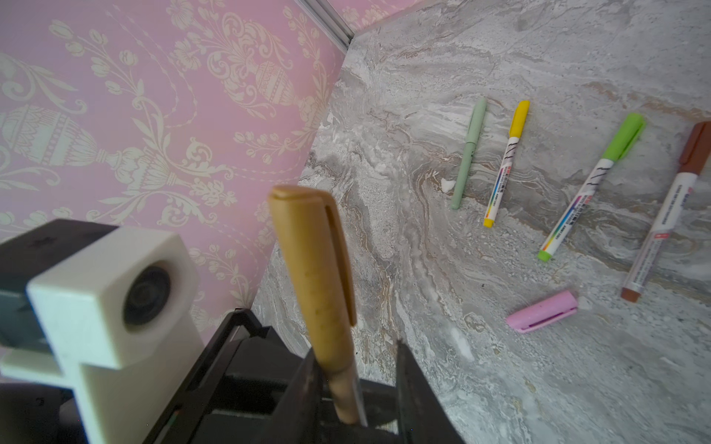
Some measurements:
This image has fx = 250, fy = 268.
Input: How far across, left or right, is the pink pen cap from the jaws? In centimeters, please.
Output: 16.4 right
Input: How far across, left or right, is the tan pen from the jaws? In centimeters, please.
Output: 0.7 left
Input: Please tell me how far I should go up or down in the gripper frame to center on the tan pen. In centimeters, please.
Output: 3.9 up
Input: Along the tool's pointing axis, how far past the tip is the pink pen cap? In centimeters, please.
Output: 9.8
